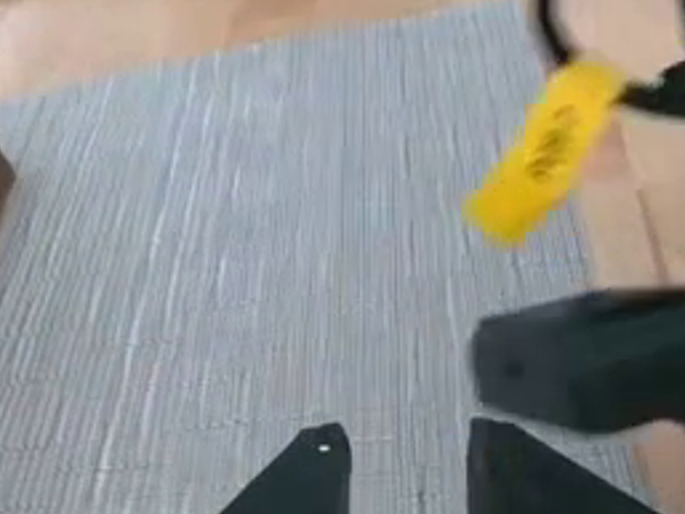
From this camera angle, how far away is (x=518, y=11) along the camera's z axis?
0.43 metres

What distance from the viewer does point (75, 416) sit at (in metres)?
0.30

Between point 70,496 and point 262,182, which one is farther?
point 262,182

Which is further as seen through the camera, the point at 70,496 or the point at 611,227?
the point at 611,227

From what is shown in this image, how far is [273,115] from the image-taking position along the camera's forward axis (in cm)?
41.1

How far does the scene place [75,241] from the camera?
1.238 feet

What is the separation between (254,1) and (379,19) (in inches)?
3.36

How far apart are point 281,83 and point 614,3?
0.16 m

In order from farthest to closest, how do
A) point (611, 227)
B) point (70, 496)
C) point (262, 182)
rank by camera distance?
point (262, 182), point (611, 227), point (70, 496)

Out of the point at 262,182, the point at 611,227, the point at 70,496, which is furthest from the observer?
the point at 262,182

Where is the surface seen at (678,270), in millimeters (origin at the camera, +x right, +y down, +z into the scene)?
(113, 5, 294)

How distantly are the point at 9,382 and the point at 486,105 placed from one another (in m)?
0.23

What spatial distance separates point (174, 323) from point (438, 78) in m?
0.17

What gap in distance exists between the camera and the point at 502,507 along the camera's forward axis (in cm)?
8.7

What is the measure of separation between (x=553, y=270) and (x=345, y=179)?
0.10 metres

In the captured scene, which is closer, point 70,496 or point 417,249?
point 70,496

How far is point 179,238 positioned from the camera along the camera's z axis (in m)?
0.36

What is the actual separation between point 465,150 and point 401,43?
0.09 meters

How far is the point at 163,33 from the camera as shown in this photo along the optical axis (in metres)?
0.49

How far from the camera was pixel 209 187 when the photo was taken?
1.256 ft

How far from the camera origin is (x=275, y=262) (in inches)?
13.34

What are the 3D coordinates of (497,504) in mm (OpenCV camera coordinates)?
(16, 26, 89)

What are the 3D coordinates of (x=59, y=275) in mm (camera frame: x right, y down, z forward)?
(-119, 8, 362)
